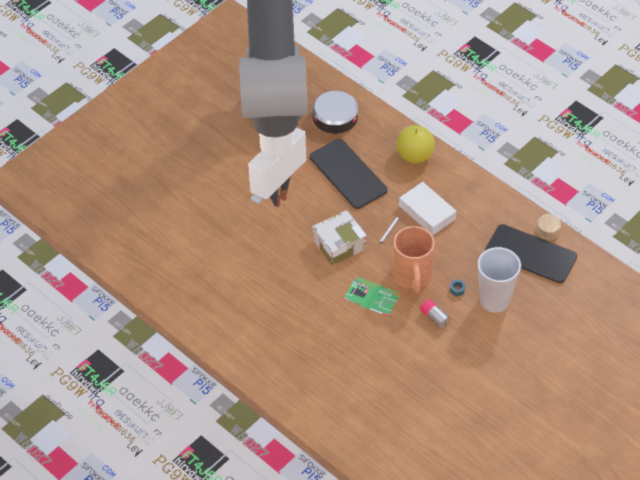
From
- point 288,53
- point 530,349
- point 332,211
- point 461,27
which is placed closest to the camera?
point 288,53

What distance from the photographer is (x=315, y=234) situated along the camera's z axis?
300.9cm

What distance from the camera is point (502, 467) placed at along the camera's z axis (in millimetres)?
2752

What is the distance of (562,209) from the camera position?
163.59 inches

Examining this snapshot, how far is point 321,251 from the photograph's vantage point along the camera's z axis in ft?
9.905

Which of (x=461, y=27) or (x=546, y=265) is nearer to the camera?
(x=546, y=265)

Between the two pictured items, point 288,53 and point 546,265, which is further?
point 546,265

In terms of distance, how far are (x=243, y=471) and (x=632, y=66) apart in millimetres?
1551

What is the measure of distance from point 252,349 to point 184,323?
0.428ft

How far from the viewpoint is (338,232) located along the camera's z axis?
299.5 centimetres

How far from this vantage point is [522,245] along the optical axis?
3.014m

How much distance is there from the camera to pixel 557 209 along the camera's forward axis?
4.155 metres

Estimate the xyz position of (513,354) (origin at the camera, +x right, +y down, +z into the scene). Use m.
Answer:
(0.328, 0.194, 2.884)

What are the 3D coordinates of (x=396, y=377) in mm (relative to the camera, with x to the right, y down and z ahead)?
(129, 231, 2858)

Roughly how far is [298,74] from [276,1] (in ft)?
0.411

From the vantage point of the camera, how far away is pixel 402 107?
4363mm

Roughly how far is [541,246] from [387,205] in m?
0.289
